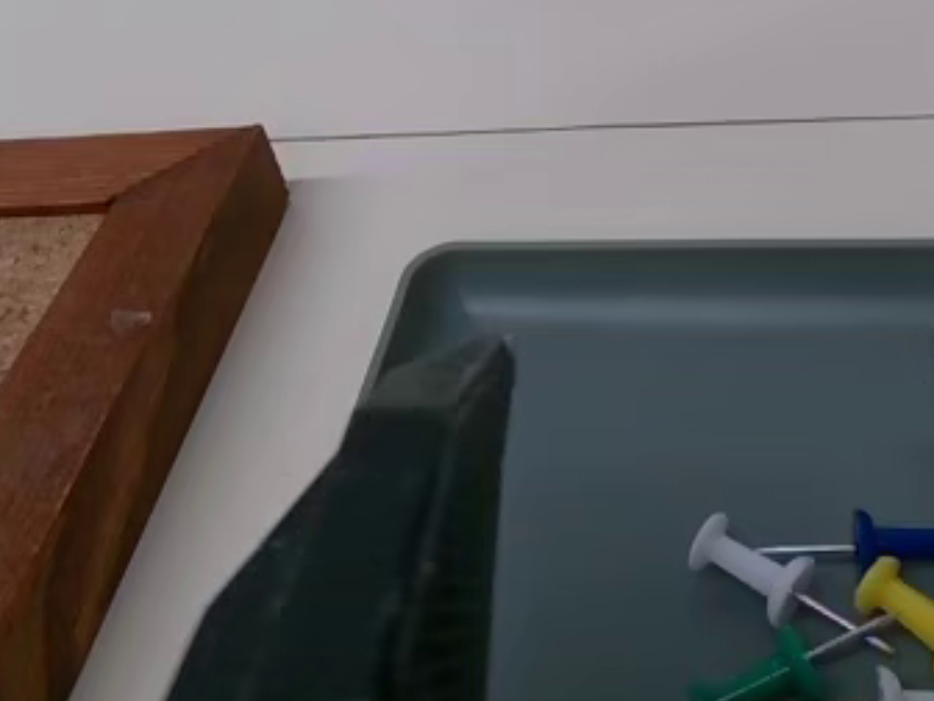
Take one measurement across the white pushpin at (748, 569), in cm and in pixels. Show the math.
Real span: about 1.4 cm
Edge pixels: (693, 541), (797, 594)
Span in pixels = sqrt((797 - 693)^2 + (594 - 541)^2) = 117 px
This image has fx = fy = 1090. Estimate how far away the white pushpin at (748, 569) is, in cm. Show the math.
Distance from the camera = focal length * real span / span in pixels = 1090 * 1.4 / 117 = 13.0 cm
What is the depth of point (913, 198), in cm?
18.2
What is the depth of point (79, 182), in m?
0.177
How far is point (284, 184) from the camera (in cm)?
18.5
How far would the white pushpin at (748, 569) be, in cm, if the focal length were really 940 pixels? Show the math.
Distance from the camera = focal length * real span / span in pixels = 940 * 1.4 / 117 = 11.2 cm
